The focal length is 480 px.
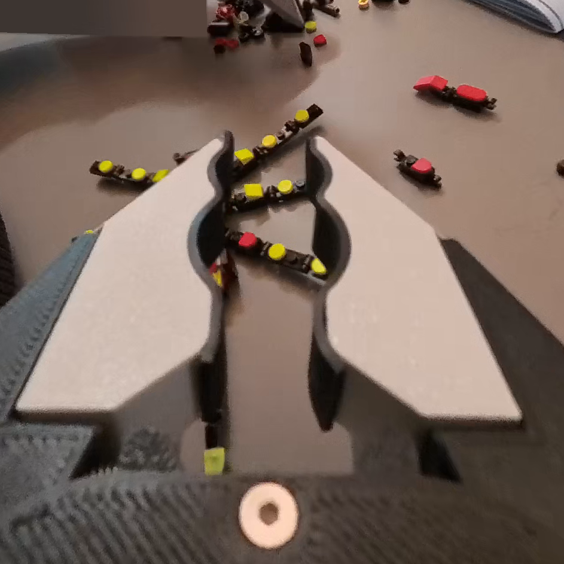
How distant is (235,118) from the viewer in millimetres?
290

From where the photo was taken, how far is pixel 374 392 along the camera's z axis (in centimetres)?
7.2

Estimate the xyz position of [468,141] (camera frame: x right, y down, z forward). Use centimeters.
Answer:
(9.8, -7.7, 24.3)

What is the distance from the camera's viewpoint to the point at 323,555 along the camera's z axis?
0.177ft

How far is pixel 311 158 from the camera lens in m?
0.122

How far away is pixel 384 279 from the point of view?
86 millimetres

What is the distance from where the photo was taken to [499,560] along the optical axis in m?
0.054

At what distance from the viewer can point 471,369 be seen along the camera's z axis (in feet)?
0.242

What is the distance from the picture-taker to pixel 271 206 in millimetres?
254

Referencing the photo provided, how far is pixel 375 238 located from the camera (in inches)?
3.70
